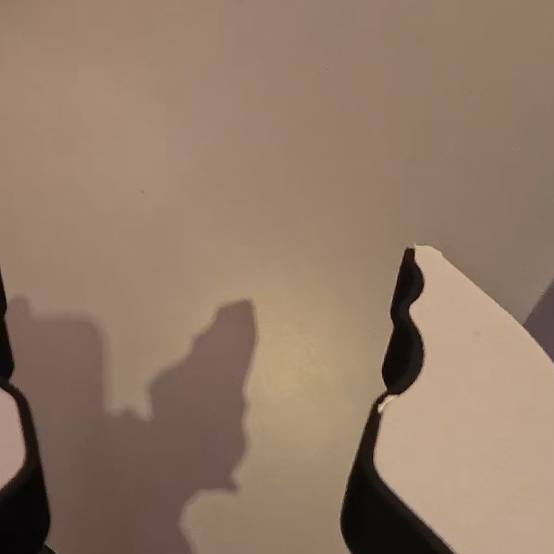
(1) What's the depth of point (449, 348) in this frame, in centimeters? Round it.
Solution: 10 cm
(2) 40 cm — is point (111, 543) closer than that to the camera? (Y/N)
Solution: Y
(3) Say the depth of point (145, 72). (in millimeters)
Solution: 287 mm
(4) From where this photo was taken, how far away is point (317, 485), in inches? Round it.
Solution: 11 in
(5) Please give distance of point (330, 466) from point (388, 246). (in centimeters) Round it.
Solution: 11 cm
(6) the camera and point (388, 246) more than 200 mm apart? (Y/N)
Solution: Y
